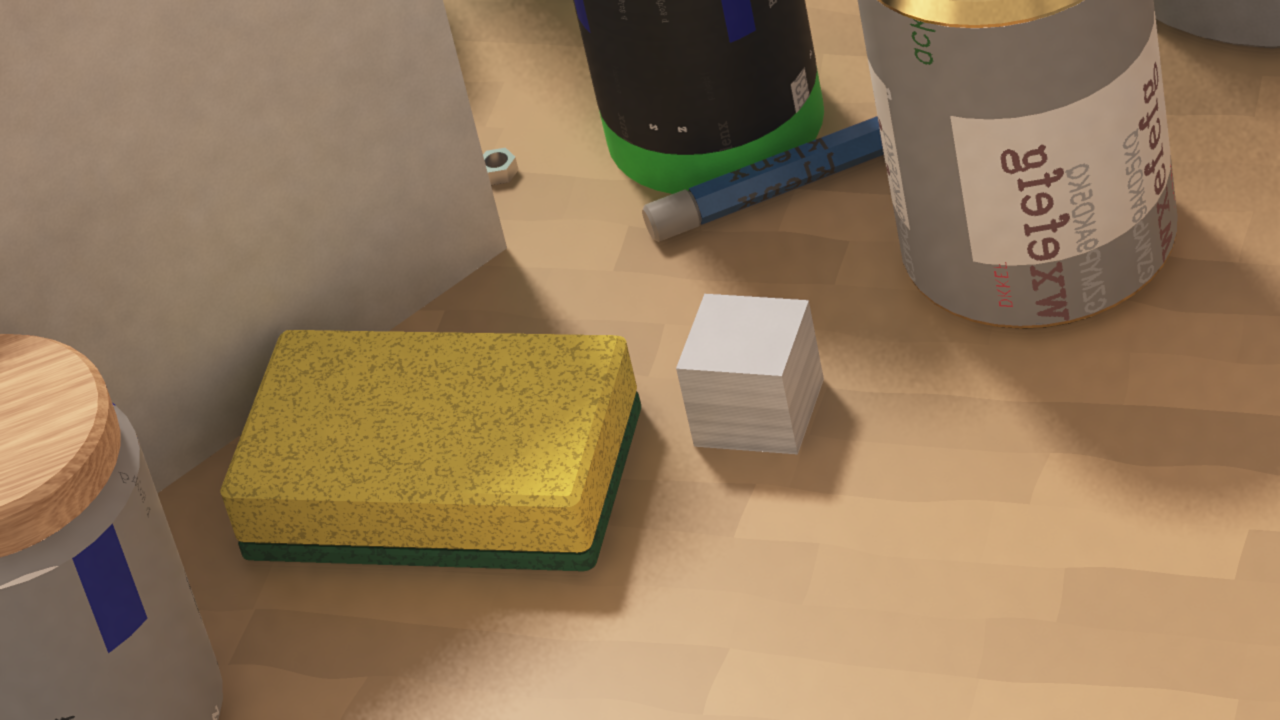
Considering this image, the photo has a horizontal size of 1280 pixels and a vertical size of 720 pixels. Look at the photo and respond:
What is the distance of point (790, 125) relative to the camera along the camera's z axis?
1.14 m

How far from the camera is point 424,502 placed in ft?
3.40

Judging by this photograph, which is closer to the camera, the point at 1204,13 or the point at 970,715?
the point at 970,715

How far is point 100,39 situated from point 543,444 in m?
0.15

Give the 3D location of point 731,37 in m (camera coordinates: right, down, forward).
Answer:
(0.025, -0.087, 1.108)

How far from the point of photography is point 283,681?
3.393 ft

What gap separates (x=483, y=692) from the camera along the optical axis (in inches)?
40.14

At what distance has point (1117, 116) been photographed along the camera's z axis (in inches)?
40.86

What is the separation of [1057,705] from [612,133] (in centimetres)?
24.4

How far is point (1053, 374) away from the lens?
1067 mm

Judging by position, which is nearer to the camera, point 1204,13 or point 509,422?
point 509,422

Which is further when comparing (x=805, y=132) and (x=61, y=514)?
(x=805, y=132)

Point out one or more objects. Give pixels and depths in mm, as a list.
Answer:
- nut (503, 161): 1166 mm
- block (750, 373): 1045 mm

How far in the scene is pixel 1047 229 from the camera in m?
1.05

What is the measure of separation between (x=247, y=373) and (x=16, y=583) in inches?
6.29

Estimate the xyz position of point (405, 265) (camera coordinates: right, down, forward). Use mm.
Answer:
(-64, -26, 1117)

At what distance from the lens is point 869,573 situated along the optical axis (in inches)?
40.41

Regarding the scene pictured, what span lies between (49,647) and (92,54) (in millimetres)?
150
